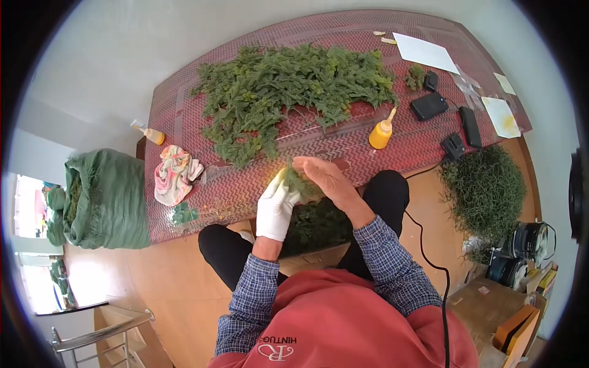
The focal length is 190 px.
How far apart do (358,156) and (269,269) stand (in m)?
0.387

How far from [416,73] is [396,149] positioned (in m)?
0.337

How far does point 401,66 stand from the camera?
524 millimetres

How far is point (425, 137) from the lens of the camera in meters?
0.489

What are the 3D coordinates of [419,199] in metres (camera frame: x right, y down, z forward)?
(0.702, 0.025, 0.913)

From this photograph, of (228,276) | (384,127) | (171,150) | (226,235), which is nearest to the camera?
(384,127)

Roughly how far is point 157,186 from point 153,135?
23.0 centimetres

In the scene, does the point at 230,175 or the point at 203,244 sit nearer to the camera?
the point at 203,244

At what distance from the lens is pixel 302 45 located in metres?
0.454

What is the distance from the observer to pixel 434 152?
1.581 feet

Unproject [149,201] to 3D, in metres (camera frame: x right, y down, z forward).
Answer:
(-0.663, 0.027, 0.653)

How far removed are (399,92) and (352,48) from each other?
0.276 m

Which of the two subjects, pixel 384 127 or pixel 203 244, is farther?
pixel 203 244

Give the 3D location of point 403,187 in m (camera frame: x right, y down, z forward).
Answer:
(0.261, -0.018, 0.411)

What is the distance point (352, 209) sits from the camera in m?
0.336

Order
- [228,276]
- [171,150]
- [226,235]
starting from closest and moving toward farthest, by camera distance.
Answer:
[228,276], [226,235], [171,150]

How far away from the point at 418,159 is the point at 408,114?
0.521 feet

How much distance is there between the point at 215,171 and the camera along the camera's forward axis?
0.588m

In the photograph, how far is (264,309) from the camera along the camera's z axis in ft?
1.149

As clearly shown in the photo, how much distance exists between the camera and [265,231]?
0.357 m

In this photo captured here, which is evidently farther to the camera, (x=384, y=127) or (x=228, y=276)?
(x=228, y=276)

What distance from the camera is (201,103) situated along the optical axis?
2.156 ft

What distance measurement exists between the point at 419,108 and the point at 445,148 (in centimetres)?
15.7
